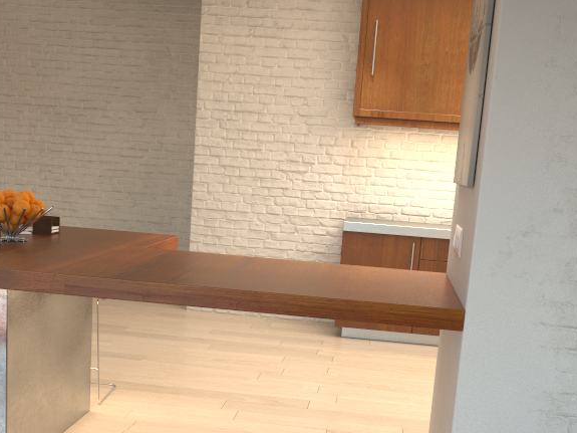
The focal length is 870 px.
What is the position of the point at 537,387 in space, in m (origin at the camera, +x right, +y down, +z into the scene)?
(0.82, 0.56, 2.86)

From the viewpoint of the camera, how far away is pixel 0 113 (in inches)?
365

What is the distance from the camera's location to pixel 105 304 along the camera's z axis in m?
7.56

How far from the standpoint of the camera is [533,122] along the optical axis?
282 cm

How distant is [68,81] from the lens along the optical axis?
361 inches

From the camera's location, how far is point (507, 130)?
283 centimetres

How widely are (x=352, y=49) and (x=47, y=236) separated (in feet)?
12.5

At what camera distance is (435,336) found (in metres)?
6.81

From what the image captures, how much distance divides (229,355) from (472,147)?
336 cm

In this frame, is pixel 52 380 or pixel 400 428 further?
pixel 400 428

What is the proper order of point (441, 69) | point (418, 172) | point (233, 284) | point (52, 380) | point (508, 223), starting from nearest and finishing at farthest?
point (508, 223), point (233, 284), point (52, 380), point (441, 69), point (418, 172)

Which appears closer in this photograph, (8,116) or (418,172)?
(418,172)

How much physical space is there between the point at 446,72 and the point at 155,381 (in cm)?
329

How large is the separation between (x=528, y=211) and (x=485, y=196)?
0.14 meters

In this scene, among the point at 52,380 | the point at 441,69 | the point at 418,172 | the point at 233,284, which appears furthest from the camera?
the point at 418,172

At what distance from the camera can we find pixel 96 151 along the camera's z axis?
9.18m

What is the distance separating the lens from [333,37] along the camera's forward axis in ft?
24.0

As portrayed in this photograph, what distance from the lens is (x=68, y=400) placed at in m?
4.14

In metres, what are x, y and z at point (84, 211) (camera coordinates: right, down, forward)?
(-2.14, -0.04, 9.23)

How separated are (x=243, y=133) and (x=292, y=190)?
624 mm

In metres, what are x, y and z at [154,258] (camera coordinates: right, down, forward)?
(-0.56, 0.18, 3.63)

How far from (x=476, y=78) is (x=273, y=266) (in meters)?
1.12

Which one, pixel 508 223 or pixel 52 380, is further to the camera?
pixel 52 380
